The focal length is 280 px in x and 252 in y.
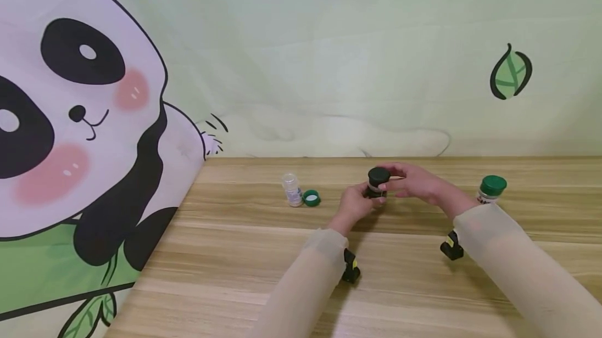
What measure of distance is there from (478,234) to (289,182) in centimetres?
34.0

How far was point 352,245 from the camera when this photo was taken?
568 millimetres

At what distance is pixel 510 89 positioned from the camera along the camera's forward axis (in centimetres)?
54.1

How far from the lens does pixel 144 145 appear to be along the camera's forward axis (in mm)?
582

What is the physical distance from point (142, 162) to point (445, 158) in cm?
68.0

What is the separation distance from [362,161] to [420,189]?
264 mm

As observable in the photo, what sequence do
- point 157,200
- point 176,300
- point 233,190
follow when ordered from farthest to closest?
1. point 233,190
2. point 157,200
3. point 176,300

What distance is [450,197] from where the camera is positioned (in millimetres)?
460

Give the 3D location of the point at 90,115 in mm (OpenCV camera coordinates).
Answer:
(-355, -100, 469)

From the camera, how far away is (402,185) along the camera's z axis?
1.683 feet

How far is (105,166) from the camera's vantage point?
482mm

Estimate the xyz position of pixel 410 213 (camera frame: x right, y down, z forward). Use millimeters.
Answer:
(229, 104, 604)

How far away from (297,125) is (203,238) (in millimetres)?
359

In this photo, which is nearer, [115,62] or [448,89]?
[115,62]

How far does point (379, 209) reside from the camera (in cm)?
62.4

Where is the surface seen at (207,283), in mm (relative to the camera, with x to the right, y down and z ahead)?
(-180, 246, 548)

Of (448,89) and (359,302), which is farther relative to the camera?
(448,89)

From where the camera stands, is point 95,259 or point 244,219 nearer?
point 95,259

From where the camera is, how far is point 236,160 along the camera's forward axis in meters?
0.816

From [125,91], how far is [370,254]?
576mm

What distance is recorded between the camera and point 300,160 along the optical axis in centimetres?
78.4

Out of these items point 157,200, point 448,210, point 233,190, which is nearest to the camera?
point 448,210

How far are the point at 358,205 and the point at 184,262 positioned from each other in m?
0.382
